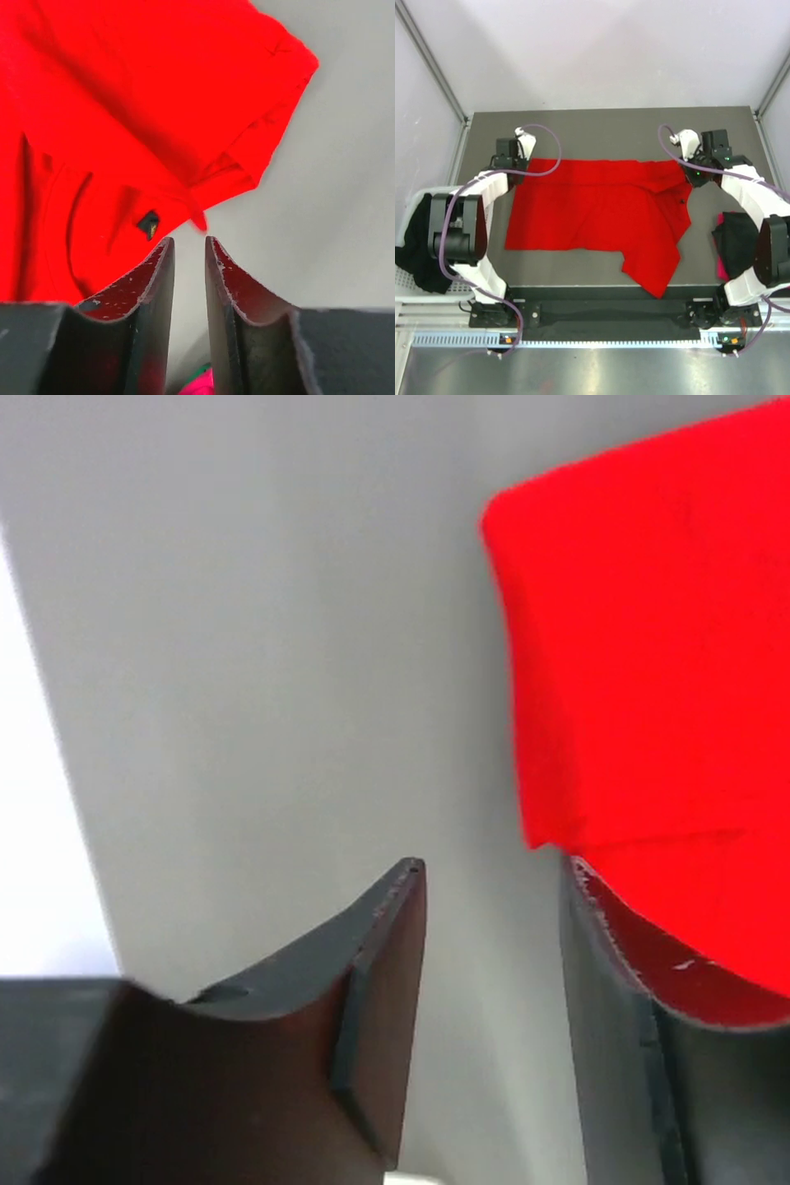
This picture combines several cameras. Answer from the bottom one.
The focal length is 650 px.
[INFO] forward reach from the jaw tips to the red cloth @ (741, 659): 5.4 cm
[INFO] the red cloth @ (741, 659) side relative to gripper (left/right): right
